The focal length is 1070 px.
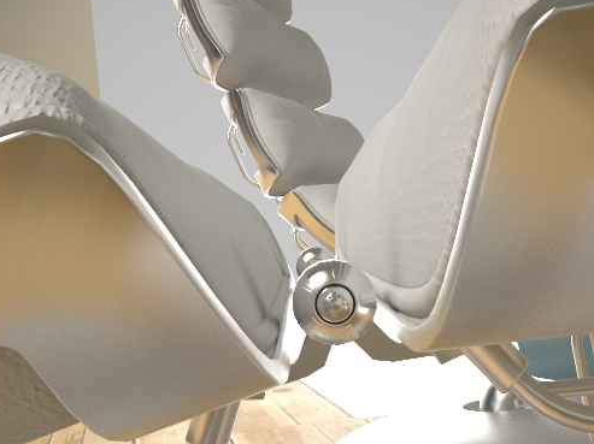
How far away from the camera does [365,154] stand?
45cm

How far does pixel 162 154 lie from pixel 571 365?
2154 mm

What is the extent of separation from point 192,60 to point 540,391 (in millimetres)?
1243

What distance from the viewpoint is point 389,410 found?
1919 mm

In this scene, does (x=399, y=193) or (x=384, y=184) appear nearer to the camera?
(x=399, y=193)

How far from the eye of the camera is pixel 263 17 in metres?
1.43

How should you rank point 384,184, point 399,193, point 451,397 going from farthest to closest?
point 451,397, point 384,184, point 399,193

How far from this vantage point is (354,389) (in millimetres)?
2220

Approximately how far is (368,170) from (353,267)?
0.43 feet

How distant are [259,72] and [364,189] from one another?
42.8 inches

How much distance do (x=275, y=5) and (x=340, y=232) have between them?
121cm

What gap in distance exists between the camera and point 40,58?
673 cm

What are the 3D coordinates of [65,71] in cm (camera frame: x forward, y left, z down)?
(675, 146, -95)

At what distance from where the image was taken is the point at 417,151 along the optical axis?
21cm

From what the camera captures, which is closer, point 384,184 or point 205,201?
point 205,201

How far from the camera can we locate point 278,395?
88.4 inches

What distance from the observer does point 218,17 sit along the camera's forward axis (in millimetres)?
1319

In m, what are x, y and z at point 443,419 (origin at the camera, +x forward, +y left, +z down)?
(1.45, -0.20, 0.27)

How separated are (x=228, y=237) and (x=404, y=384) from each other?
2.01m

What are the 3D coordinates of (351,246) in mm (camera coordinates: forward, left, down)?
(479, -24, 11)

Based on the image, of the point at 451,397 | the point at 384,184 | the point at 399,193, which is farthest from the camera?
the point at 451,397

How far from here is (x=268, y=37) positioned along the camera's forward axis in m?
1.42
